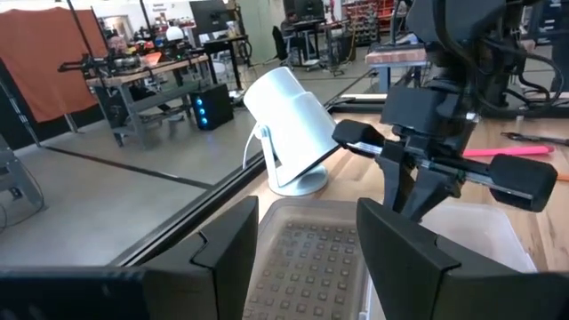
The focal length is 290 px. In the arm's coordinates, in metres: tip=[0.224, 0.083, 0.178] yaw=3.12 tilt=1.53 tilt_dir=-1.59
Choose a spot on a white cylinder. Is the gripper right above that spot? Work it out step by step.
White cylinder: pixel (285, 108)
Going straight down, the gripper lands: below the image
Gap right in the image: about -0.015 m
Gap up in the image: about 0.316 m
Image right, in the arm's axes = (cos(yaw), sin(yaw)) = (cos(3.12), sin(3.12)) = (-1.000, 0.022)
Image up, in the arm's axes = (-sin(yaw), cos(yaw)) = (-0.022, -1.000)
Move = gap right * image right + gap up * image up = -0.015 * (-1.000, 0.022) + 0.316 * (-0.022, -1.000) = (0.008, -0.316) m
New position = tip + move = (0.224, 0.083) + (0.008, -0.316) = (0.232, -0.233) m
Length of the move = sqrt(0.008^2 + (-0.316)^2) = 0.316 m
Lined up (within 0.02 m)? 0.316 >= 0.02, so no
